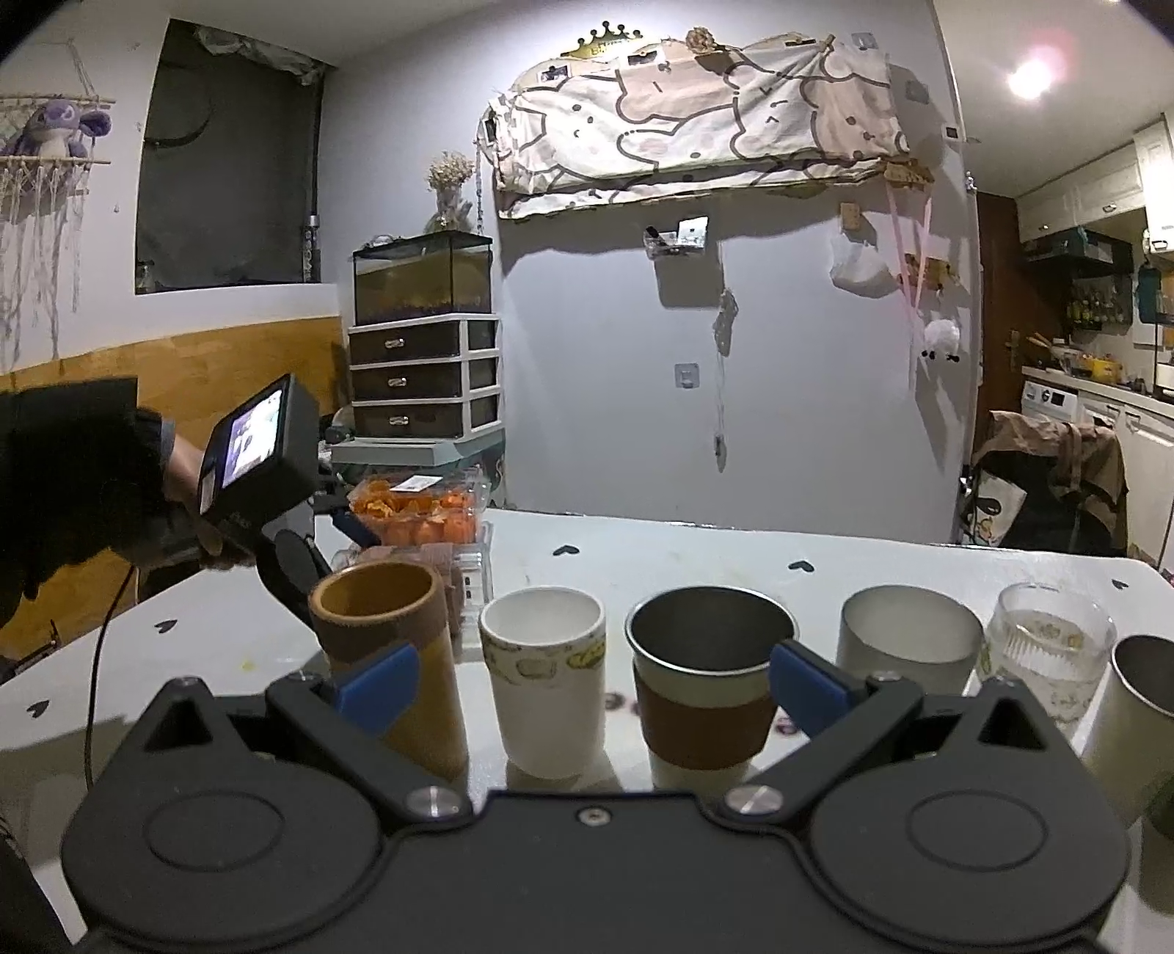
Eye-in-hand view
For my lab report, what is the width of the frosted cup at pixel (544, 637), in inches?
2.3 in
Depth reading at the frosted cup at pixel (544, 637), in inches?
10.3 in
